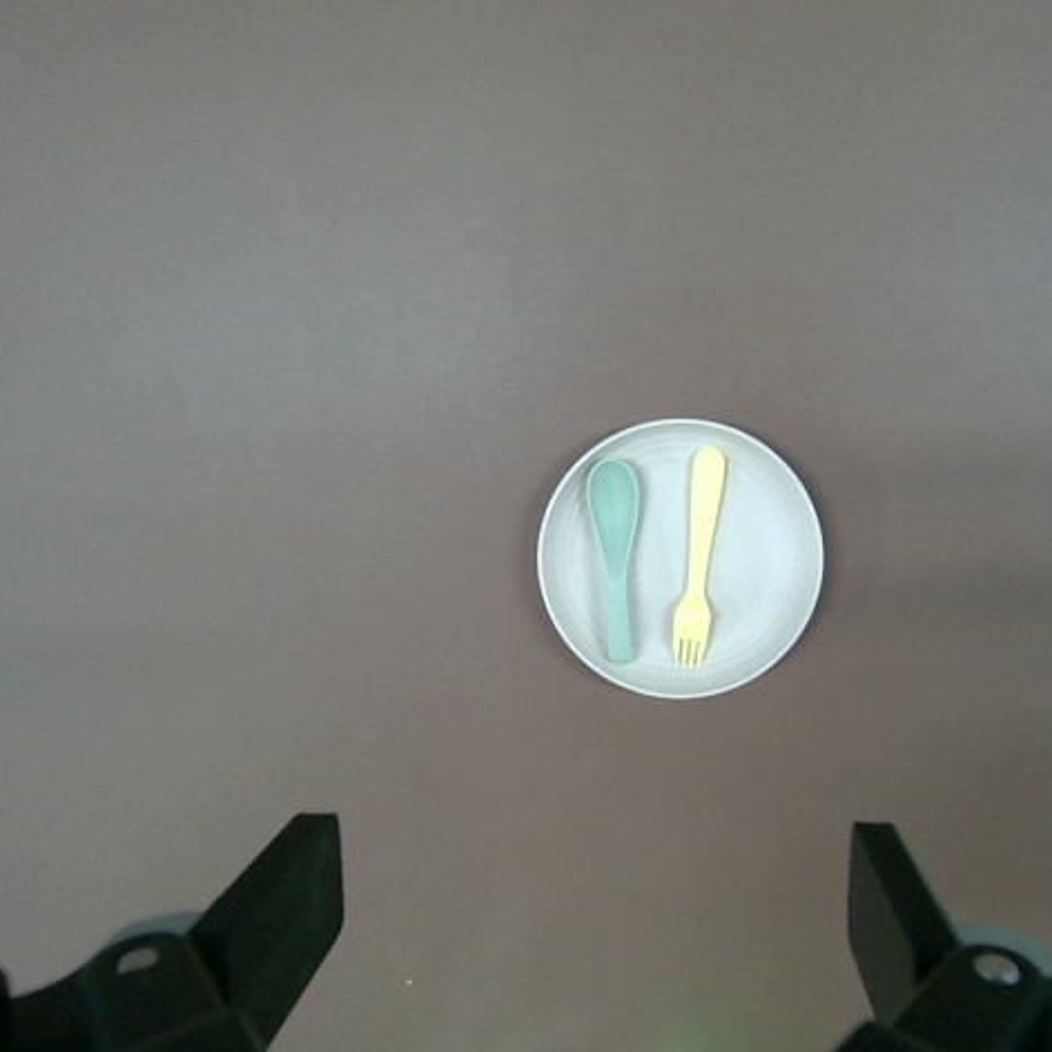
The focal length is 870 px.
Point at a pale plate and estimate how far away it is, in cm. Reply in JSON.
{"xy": [765, 580], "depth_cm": 62.5}
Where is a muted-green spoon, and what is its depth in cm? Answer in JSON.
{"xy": [611, 489], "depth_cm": 60.8}
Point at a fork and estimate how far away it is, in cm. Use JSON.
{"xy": [705, 484], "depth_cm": 60.8}
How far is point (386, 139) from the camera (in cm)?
57.8
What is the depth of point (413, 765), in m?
0.652
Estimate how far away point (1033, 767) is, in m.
0.649
